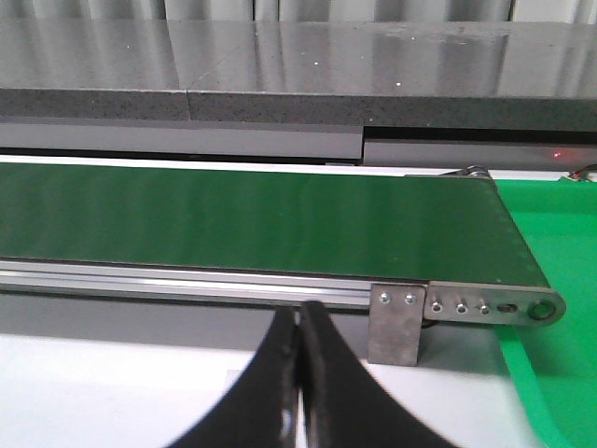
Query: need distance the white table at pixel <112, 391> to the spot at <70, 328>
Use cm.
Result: approx 8.0cm
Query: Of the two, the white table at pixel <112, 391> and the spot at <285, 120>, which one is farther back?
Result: Looks like the spot at <285, 120>.
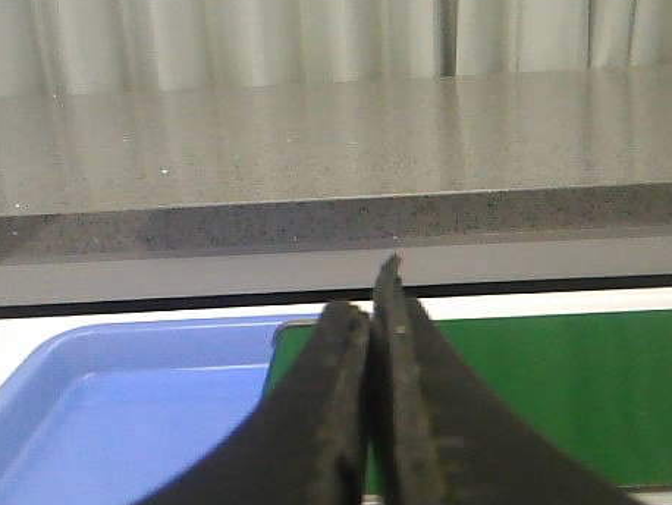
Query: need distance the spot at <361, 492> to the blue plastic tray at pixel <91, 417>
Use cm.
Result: approx 46.3cm
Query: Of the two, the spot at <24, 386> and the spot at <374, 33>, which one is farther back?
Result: Looks like the spot at <374, 33>.
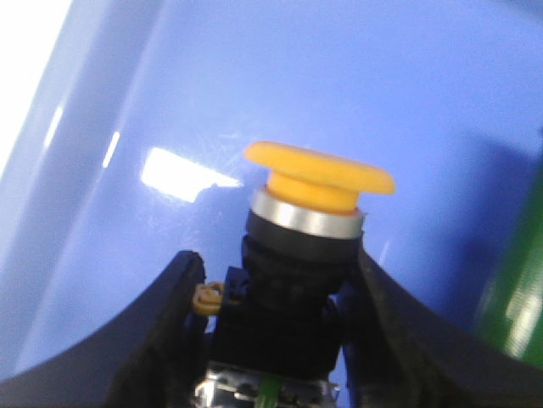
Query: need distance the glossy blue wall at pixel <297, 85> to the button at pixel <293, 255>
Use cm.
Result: approx 11.4cm
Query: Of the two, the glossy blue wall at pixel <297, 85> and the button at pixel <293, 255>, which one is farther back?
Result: Looks like the glossy blue wall.
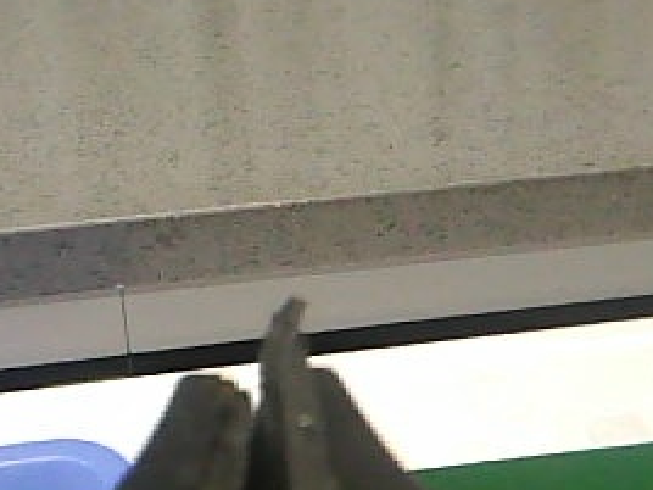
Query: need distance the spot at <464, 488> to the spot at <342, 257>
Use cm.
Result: approx 18.3cm
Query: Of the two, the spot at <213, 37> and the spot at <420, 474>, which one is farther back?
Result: Looks like the spot at <213, 37>.
